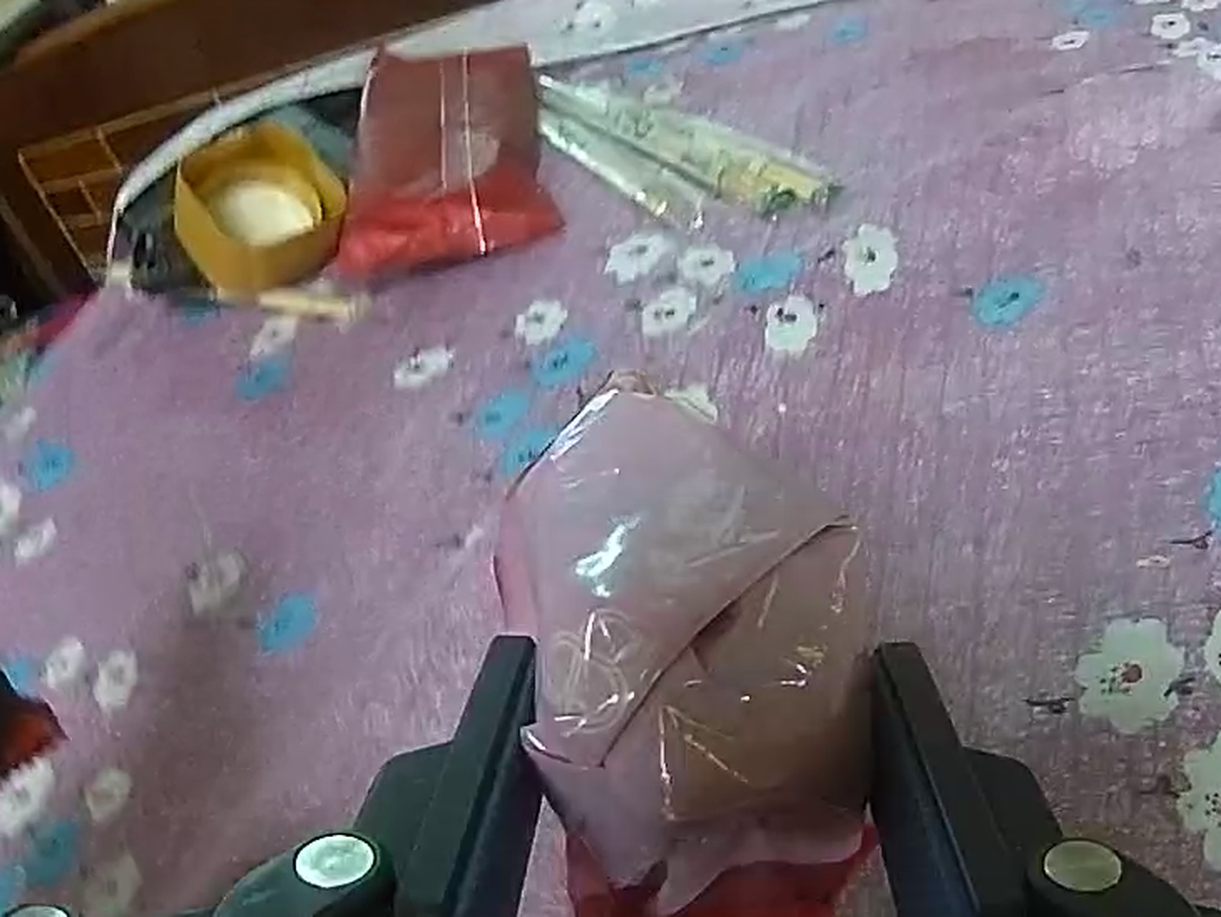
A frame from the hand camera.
The pink wrapper at (x=681, y=584) — how wide is it in reality?
Answer: 3.5 centimeters or so.
